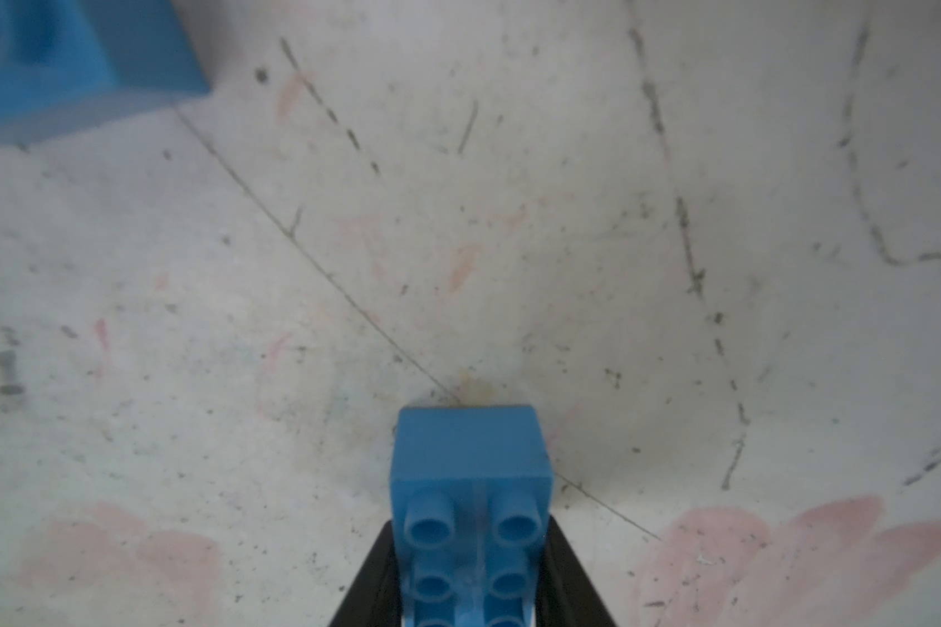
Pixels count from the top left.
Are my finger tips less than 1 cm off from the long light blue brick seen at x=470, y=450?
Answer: No.
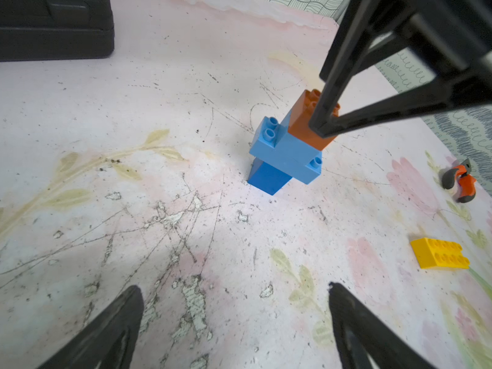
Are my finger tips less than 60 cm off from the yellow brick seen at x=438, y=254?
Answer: Yes.
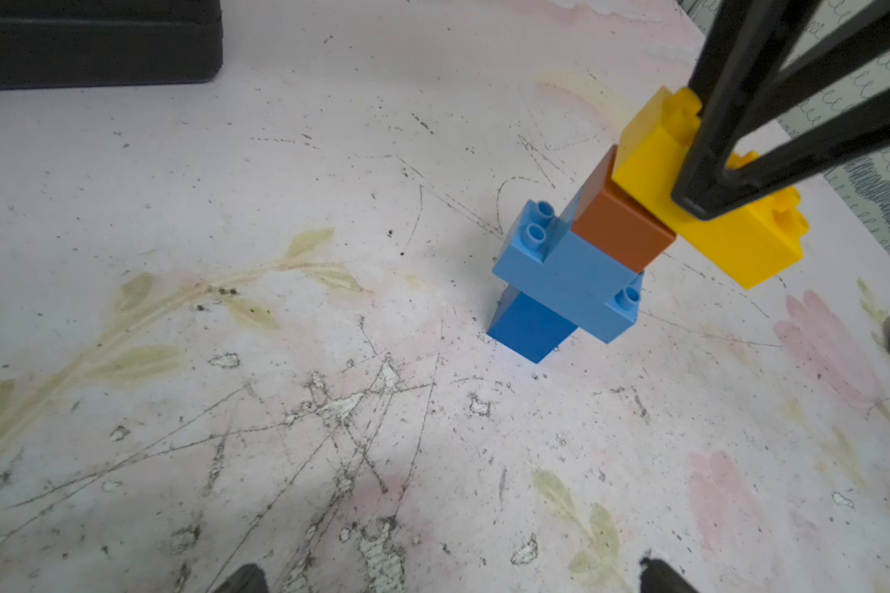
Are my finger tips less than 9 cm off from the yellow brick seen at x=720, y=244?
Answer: No.
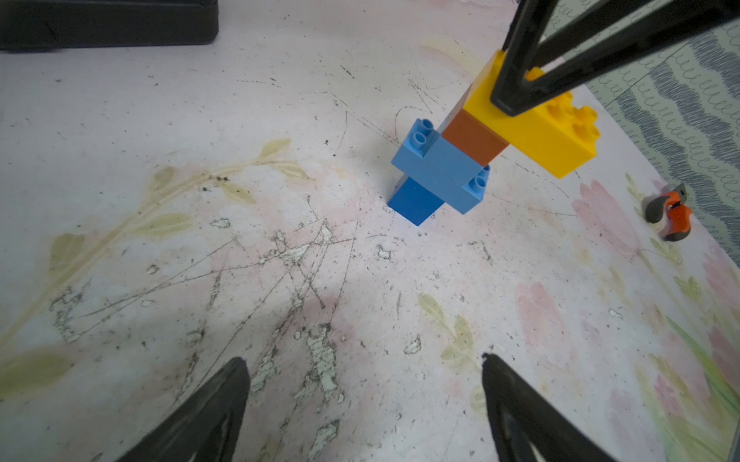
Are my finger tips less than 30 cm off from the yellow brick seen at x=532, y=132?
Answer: Yes.
